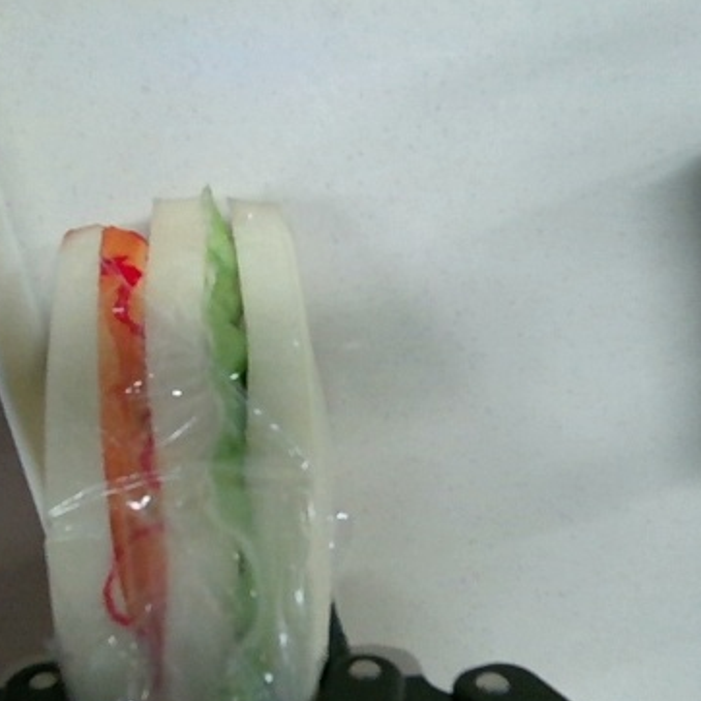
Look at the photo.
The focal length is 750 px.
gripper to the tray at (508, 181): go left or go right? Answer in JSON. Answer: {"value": "right"}
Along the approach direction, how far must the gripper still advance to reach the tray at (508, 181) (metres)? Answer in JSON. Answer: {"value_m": 0.028}
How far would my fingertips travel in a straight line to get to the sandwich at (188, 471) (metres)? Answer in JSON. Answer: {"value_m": 0.059}
